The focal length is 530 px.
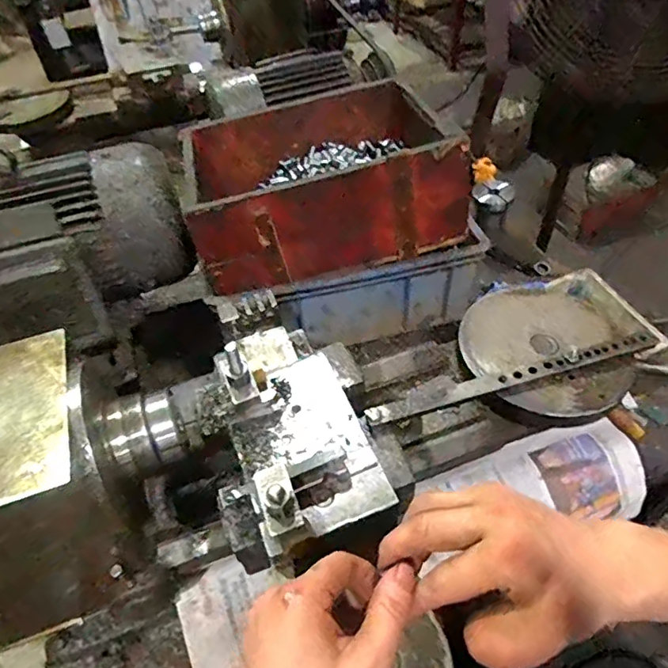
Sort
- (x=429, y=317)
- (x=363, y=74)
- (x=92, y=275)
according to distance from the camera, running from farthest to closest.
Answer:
(x=363, y=74) > (x=429, y=317) > (x=92, y=275)

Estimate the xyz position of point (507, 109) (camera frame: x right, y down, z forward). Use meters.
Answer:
(0.844, -1.090, 2.583)

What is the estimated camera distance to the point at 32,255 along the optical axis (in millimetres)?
586

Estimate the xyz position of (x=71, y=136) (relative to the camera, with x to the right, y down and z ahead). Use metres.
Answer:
(-0.602, -0.453, 1.221)

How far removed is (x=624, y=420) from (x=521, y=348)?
17.8 cm

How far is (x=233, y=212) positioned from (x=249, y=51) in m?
0.75

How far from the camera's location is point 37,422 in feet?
1.27

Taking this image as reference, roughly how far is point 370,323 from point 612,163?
1758 mm

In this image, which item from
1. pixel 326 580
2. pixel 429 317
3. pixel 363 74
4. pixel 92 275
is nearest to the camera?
pixel 326 580

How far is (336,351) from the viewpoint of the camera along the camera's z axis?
0.63m

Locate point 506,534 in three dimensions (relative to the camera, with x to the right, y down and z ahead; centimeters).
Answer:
(8.4, 9.8, 26.1)

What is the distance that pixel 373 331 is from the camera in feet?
2.68

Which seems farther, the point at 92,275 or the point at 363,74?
the point at 363,74

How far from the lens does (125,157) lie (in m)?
0.66

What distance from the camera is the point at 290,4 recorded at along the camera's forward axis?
1.19 m

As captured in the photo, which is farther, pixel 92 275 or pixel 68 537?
pixel 92 275

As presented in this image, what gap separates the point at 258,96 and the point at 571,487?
78.6 cm

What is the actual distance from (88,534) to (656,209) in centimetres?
255.3

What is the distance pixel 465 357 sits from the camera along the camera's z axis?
607 mm

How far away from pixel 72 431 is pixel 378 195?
1.445ft

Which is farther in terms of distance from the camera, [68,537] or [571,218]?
[571,218]

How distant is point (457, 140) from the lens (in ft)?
2.08

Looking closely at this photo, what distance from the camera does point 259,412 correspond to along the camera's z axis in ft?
1.62
